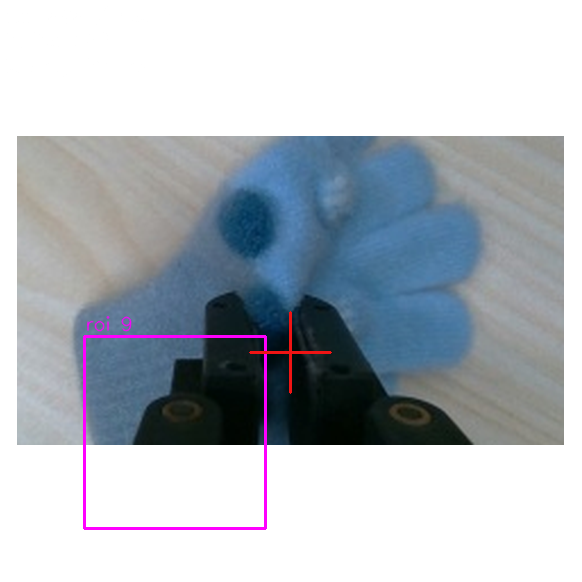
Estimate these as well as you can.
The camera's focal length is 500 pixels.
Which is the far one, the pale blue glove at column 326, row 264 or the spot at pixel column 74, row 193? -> spot at pixel column 74, row 193
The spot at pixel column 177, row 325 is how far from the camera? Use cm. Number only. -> 9.8
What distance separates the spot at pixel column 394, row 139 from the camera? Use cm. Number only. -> 14.2
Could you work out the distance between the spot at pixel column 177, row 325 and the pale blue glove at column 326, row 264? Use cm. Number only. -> 3.2
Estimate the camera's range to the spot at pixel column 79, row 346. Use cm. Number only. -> 12.9
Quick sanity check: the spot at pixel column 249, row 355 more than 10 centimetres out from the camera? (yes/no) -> no
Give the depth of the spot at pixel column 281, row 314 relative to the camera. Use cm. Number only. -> 9.1
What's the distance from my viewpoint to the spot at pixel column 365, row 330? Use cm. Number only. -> 10.2
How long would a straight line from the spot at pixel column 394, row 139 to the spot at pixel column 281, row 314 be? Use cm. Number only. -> 7.5
